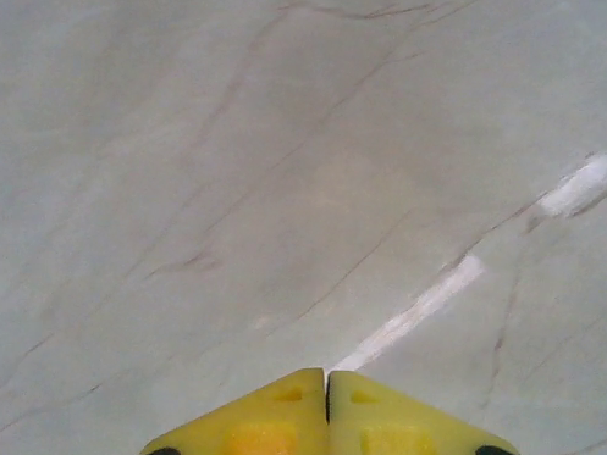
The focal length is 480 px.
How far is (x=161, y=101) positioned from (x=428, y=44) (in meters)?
0.060

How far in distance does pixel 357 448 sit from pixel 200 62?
0.270 ft

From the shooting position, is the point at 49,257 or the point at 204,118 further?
the point at 49,257

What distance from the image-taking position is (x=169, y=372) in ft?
0.458

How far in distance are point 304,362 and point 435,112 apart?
0.242 feet

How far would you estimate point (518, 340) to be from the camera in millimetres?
118

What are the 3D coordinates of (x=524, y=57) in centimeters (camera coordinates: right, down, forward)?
(4.5, -3.4, 9.4)

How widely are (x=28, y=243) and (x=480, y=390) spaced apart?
12.7cm

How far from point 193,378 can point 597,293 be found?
0.356ft

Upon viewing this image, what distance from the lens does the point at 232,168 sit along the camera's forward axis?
0.369 ft

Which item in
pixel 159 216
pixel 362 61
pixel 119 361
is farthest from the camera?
pixel 119 361

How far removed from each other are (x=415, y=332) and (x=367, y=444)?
56 mm

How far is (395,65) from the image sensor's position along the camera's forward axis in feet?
0.322

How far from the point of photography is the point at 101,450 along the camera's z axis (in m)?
0.157

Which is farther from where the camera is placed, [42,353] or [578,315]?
[42,353]

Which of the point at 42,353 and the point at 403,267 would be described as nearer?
the point at 403,267

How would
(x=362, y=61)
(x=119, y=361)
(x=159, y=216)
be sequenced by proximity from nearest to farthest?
(x=362, y=61), (x=159, y=216), (x=119, y=361)

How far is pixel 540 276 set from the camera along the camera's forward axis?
0.364 ft

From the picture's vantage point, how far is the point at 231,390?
5.46 inches

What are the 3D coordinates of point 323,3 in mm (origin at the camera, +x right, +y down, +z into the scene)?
(4, -46, 96)

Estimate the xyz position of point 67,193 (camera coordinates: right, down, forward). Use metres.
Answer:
(-0.059, -0.009, 0.122)

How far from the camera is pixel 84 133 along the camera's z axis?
11.5cm

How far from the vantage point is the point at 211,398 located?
141 millimetres
